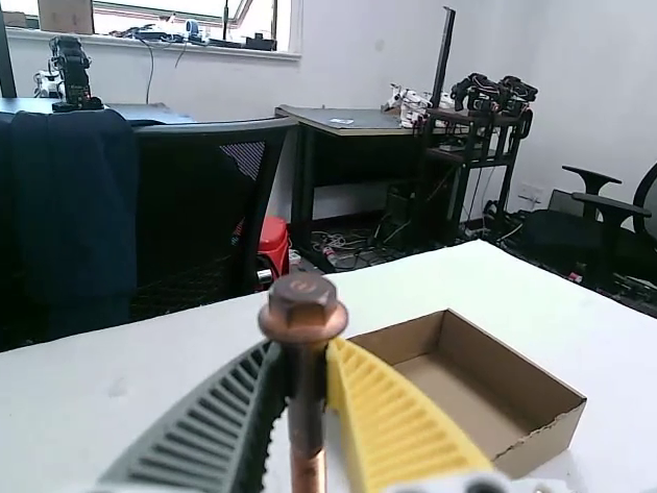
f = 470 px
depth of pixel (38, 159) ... 1.7 feet
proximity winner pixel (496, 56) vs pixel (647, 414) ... pixel (647, 414)
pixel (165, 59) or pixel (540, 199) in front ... pixel (165, 59)
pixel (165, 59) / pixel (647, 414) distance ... 7.7 feet
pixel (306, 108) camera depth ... 8.8 feet
